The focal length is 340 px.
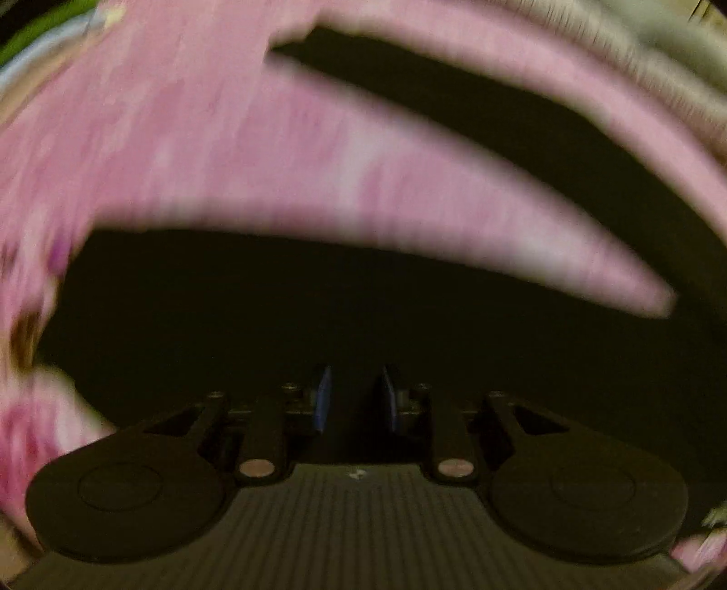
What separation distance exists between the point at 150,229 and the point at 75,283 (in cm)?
7.0

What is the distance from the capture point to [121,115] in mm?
235

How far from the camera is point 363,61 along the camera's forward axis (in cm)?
30.9

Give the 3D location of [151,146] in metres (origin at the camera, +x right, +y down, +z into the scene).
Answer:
(-0.185, -0.128, 0.226)

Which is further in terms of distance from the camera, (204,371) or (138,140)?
(138,140)

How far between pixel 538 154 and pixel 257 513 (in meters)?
0.358

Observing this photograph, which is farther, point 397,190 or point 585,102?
point 585,102

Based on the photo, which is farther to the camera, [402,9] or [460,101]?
[402,9]

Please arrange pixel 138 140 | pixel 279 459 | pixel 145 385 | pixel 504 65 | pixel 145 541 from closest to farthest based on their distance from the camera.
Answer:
1. pixel 145 541
2. pixel 279 459
3. pixel 145 385
4. pixel 138 140
5. pixel 504 65

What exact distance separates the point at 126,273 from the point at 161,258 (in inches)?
1.10

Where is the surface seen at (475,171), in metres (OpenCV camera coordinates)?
(0.092, -0.108, 0.270)

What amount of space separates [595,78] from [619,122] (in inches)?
4.81

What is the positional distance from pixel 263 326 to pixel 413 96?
0.263 metres

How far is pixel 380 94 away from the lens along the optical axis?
0.950 feet

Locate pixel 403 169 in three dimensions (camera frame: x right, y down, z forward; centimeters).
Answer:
(2.8, -10.1, 25.7)

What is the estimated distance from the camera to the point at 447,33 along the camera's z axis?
1.216 feet

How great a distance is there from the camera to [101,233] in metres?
0.189

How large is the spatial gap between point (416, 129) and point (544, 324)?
0.649 ft

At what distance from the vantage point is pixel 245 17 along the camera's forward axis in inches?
13.18

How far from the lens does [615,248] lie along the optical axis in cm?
26.6

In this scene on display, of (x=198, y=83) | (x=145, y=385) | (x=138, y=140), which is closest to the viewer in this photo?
(x=145, y=385)

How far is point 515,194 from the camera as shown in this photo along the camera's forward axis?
26.8 centimetres

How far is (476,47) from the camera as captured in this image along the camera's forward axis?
36.7cm
